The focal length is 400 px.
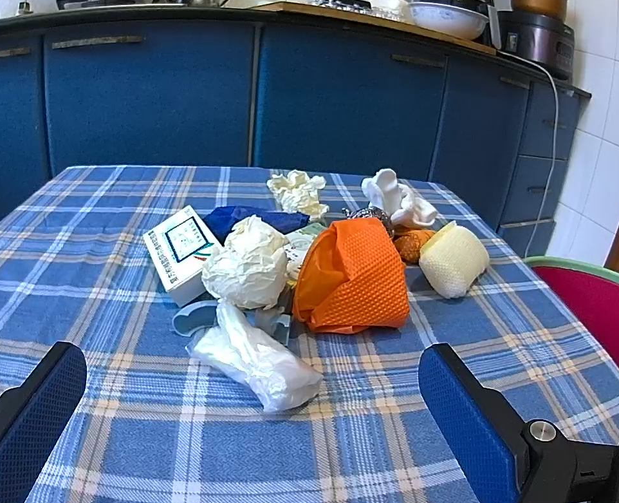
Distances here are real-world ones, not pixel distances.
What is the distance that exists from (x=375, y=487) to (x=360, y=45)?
2.503ft

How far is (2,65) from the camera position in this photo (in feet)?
1.495

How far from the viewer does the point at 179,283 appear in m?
0.259

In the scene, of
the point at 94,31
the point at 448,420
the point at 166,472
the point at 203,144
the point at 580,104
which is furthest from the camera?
the point at 580,104

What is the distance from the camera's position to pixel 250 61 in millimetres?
650

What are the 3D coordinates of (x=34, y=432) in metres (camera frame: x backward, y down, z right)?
(-0.068, 0.043, -0.061)

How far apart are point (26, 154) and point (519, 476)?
748mm

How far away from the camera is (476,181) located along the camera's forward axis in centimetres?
105.8

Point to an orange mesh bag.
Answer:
(352, 280)

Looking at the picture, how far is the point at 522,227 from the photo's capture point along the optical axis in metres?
1.274

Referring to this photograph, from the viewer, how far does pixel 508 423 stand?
0.075 metres

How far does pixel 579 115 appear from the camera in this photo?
117.7 centimetres

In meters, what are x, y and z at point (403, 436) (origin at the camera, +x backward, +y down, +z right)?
(-0.192, 0.098, 0.052)

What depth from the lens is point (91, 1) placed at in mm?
649

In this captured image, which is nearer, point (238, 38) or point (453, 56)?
point (238, 38)

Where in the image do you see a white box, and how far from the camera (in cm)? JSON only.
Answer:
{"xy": [182, 257], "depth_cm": 27.8}

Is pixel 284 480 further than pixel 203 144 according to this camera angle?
No

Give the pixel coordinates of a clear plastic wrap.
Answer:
(259, 360)

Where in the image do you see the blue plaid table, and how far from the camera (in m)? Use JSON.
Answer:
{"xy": [137, 435], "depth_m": 0.171}

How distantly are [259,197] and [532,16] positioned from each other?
1205 millimetres

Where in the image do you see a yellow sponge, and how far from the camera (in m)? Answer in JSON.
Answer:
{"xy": [455, 261], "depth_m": 0.310}

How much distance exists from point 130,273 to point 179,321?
8.6cm
